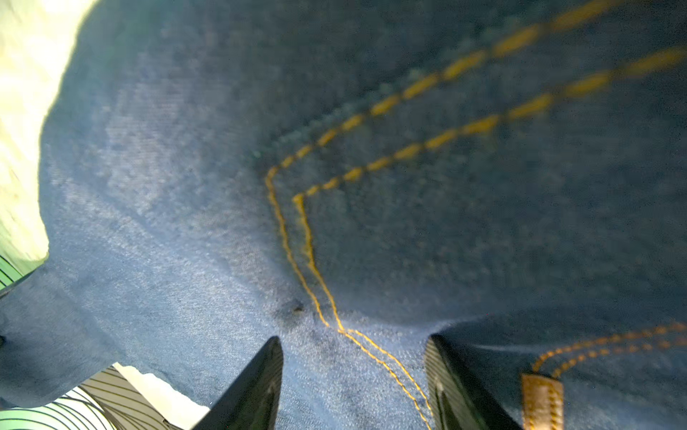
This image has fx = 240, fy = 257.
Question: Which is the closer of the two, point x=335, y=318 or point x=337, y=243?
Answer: point x=337, y=243

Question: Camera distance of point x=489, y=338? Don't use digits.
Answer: three inches

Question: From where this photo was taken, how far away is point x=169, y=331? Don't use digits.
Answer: seven inches

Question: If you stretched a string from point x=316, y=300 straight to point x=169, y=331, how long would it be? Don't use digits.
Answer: six inches

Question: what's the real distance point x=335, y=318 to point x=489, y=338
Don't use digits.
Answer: two inches

